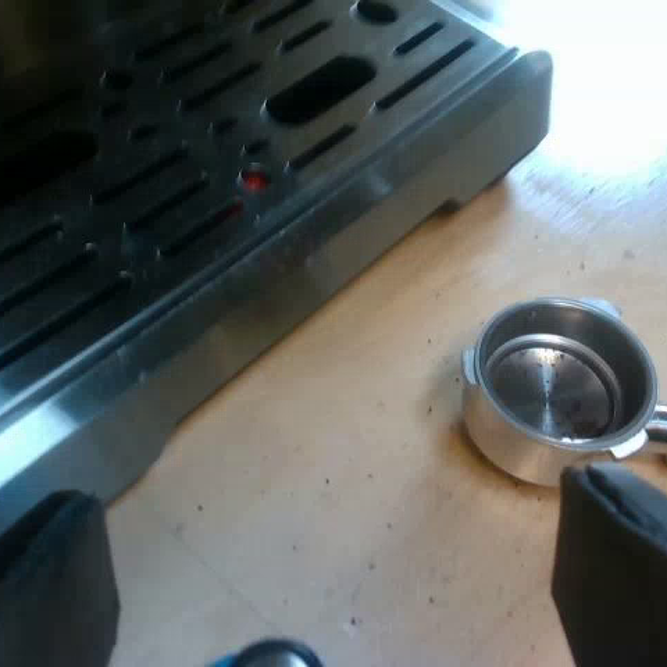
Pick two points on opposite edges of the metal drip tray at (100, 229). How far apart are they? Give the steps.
True size: about 13.6 cm
Edge pixels: (51, 49), (286, 331)
Size in pixels = sqrt((286 - 51)^2 + (331 - 49)^2) = 367 px
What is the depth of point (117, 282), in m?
0.255
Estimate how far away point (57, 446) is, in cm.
22.7
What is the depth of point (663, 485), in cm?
30.2
